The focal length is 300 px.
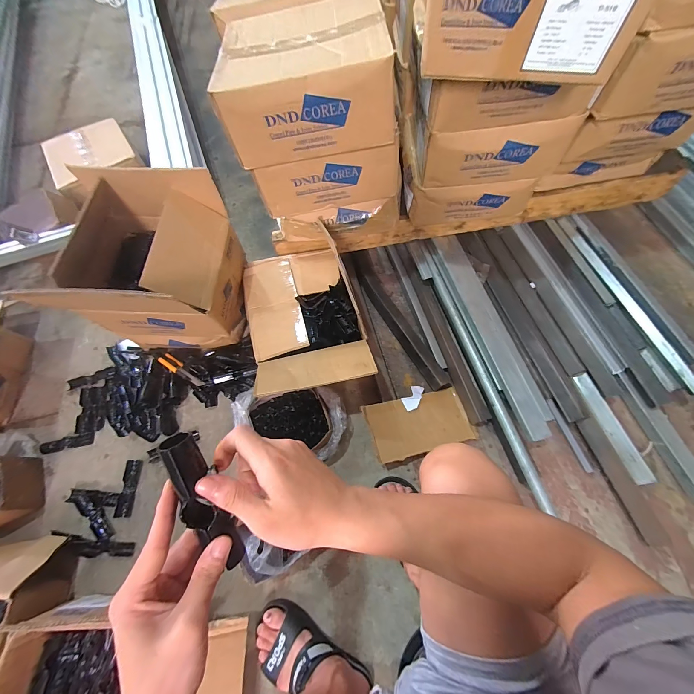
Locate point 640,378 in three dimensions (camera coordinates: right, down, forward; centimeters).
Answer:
(72.9, 7.9, 74.8)

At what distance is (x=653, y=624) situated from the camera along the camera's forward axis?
0.20 meters

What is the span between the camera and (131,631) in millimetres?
224

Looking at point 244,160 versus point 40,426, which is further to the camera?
point 40,426

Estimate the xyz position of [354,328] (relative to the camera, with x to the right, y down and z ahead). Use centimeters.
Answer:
(1.8, -4.9, 77.4)

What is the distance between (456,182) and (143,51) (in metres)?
1.53

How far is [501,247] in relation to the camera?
3.068 feet

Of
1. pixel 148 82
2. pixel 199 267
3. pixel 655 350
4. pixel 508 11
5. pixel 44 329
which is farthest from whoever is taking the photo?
pixel 148 82

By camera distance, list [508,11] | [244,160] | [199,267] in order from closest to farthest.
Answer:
1. [508,11]
2. [244,160]
3. [199,267]

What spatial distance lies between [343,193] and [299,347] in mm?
374

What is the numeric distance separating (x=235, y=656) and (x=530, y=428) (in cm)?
74.3

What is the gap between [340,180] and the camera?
0.66 meters

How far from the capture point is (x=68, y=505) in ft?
2.33

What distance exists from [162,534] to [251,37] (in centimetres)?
82.2

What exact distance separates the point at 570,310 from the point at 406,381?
1.604 ft

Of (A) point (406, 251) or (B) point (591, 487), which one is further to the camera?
(A) point (406, 251)

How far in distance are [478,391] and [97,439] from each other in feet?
3.28

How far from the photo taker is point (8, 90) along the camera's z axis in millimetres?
1442

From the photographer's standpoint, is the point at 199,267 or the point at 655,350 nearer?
the point at 199,267

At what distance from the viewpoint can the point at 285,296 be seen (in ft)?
2.65

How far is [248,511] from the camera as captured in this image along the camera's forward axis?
9.52 inches

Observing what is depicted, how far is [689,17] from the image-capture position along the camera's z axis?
48.5 cm

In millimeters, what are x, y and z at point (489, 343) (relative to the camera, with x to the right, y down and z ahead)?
(373, -8, 786)
